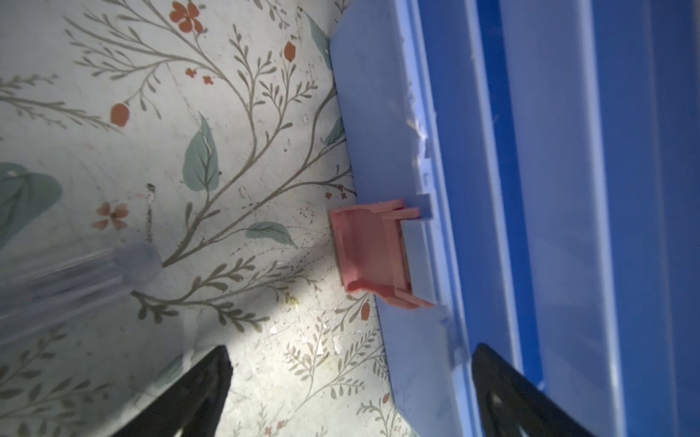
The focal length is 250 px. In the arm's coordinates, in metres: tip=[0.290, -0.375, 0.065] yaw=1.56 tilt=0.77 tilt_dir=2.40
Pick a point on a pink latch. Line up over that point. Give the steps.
Pink latch: pixel (356, 226)
Spot straight below the gripper: (298, 323)
Offset right in the picture ~ 0.024 m
Offset up in the picture ~ 0.050 m
Picture right, in the arm's axes = (cos(yaw), sin(yaw)) = (cos(1.56), sin(1.56)) = (0.011, 1.000)
Picture up, in the arm's axes = (-sin(yaw), cos(yaw)) = (-1.000, 0.011)
Move = offset right * picture right + offset up * picture up = 0.024 * (0.011, 1.000) + 0.050 * (-1.000, 0.011) = (-0.050, 0.025) m
Goal = tip + move = (0.290, -0.375) + (-0.050, 0.025) = (0.240, -0.350) m
Distance to move = sqrt((-0.050)**2 + 0.025**2) = 0.056 m
Lined up already (within 0.02 m)? 0.056 >= 0.02, so no
